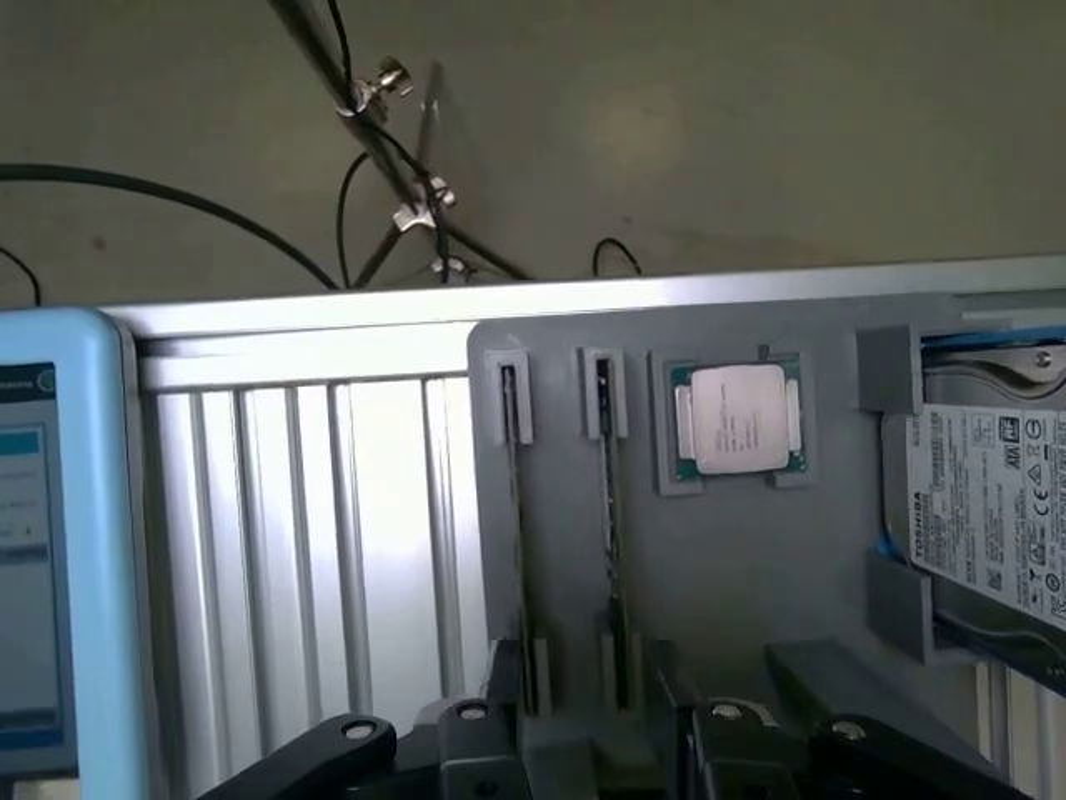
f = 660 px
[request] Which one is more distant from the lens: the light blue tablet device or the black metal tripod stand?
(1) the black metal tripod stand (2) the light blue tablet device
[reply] 1
